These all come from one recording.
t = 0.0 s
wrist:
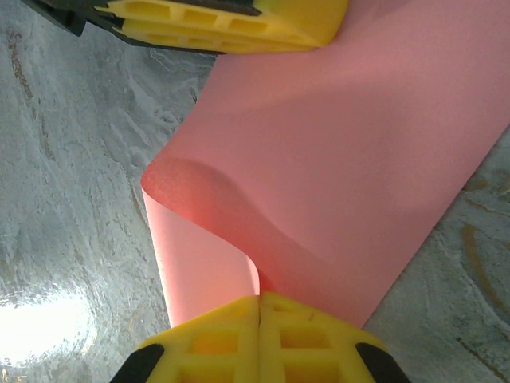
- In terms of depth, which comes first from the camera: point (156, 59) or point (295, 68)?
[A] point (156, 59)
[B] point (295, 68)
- B
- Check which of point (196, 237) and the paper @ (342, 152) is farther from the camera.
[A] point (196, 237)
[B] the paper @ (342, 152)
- A
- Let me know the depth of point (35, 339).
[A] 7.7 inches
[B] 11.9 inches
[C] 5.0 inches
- A
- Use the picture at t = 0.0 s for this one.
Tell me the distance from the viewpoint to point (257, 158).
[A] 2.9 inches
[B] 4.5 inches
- B
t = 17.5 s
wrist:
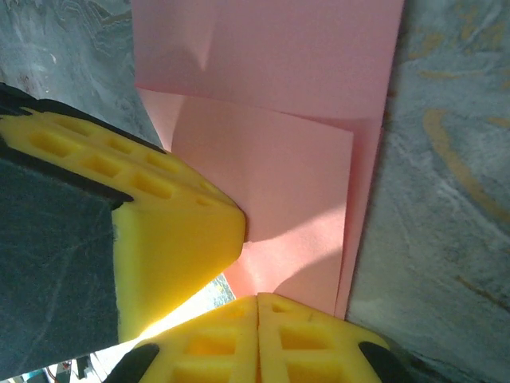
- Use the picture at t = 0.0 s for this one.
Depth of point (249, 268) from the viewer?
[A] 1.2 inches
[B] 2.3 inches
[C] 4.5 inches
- C
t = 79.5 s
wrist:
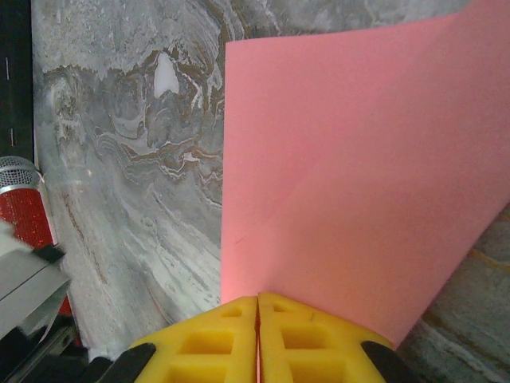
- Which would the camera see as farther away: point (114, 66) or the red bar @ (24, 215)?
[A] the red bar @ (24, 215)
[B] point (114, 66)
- A
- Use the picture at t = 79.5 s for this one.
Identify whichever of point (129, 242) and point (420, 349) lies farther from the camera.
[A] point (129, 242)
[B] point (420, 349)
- A
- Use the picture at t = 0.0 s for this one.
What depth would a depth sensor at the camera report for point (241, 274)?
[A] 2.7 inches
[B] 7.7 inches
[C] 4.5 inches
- C
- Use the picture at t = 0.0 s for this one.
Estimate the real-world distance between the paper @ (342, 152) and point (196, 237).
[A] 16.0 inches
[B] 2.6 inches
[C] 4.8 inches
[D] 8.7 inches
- B
